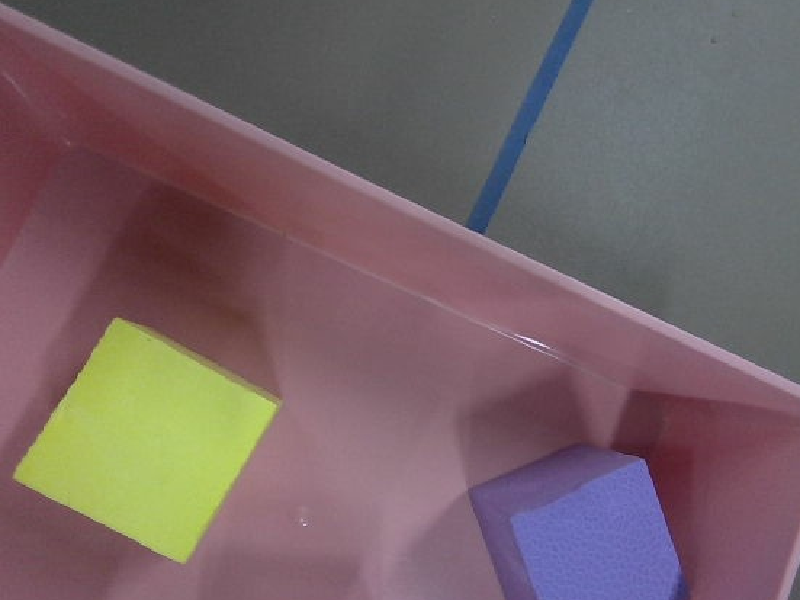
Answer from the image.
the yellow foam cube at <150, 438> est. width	0.061 m
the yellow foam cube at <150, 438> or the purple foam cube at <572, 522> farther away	The purple foam cube
